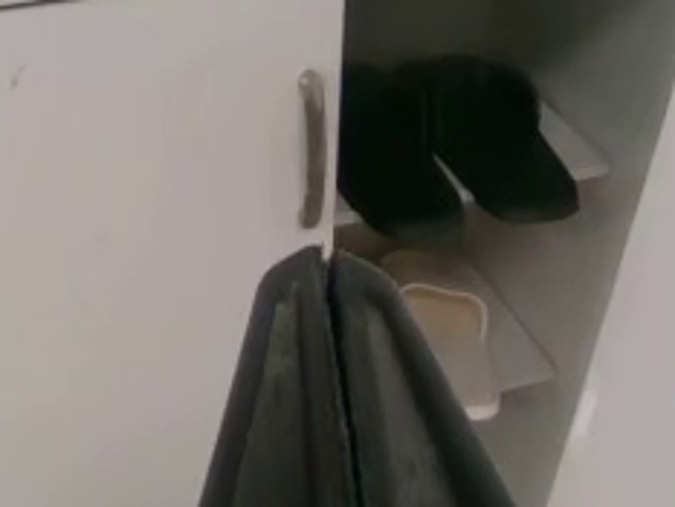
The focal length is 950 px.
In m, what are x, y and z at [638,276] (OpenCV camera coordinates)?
(0.203, 0.017, 0.657)

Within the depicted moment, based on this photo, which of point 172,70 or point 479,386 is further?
point 479,386

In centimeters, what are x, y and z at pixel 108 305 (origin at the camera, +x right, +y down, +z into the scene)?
(-12.5, 2.9, 50.6)

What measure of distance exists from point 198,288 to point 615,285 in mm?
308

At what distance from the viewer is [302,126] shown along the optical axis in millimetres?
483

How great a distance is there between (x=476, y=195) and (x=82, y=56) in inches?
11.62

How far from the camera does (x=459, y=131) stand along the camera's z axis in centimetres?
66.4

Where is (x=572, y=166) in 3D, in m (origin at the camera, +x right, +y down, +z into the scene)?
(0.159, -0.058, 0.665)

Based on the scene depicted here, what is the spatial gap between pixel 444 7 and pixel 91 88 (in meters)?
0.431

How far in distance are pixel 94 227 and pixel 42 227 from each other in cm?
2.6

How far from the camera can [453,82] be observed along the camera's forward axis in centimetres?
69.0

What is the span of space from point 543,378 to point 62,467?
40.4 cm

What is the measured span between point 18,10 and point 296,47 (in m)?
0.130

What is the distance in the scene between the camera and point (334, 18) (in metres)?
0.455

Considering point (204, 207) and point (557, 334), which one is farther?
point (557, 334)

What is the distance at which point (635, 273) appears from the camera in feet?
2.150

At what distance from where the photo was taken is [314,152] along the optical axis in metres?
0.483

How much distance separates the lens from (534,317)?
79.5 centimetres

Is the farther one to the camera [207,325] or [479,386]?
[479,386]

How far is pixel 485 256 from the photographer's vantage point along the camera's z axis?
0.865 meters

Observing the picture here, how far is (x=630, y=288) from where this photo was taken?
0.664 metres
